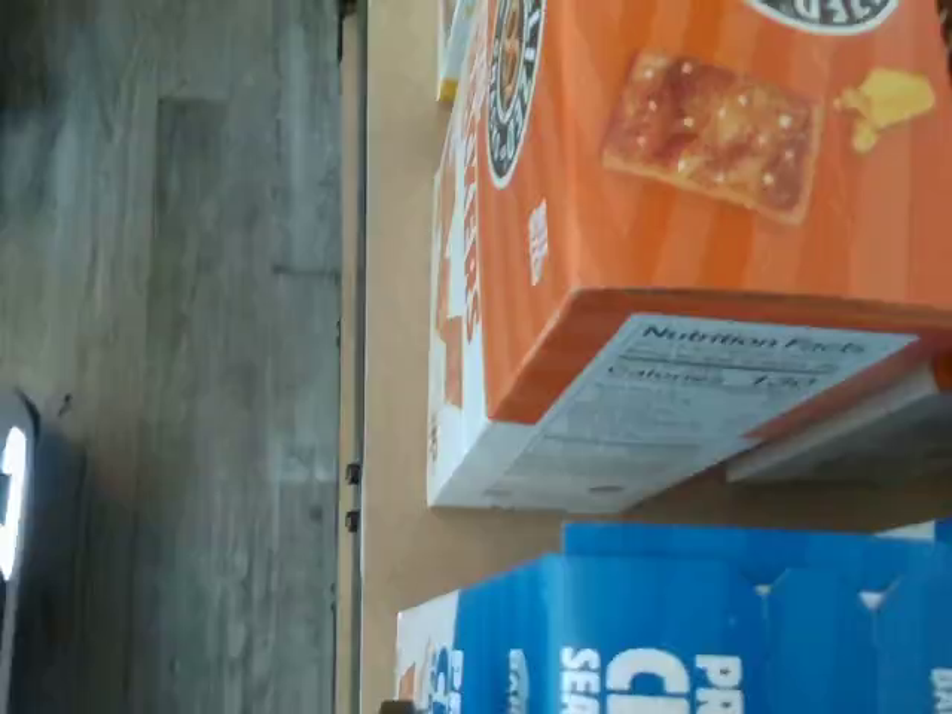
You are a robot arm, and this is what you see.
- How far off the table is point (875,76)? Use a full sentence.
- Point (875,76) is 20.9 cm above the table.
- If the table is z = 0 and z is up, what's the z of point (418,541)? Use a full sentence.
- Point (418,541) is 0.0 cm above the table.
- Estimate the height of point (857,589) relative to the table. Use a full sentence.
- Measured up from the table, point (857,589) is at 20.9 cm.
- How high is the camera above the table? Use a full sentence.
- The lens's height over the table is 33.1 cm.
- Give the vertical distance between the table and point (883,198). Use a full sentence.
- Relative to the table, the height of point (883,198) is 20.9 cm.
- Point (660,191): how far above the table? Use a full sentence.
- Relative to the table, the height of point (660,191) is 21.1 cm.
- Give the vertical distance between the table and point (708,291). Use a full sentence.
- Relative to the table, the height of point (708,291) is 21.0 cm.
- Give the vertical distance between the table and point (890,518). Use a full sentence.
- Measured up from the table, point (890,518) is at 0.0 cm.
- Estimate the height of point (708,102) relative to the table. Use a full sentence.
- Relative to the table, the height of point (708,102) is 21.1 cm.
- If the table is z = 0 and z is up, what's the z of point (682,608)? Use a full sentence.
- Relative to the table, the height of point (682,608) is 21.1 cm.
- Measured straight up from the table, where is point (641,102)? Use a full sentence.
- Relative to the table, the height of point (641,102) is 21.0 cm.
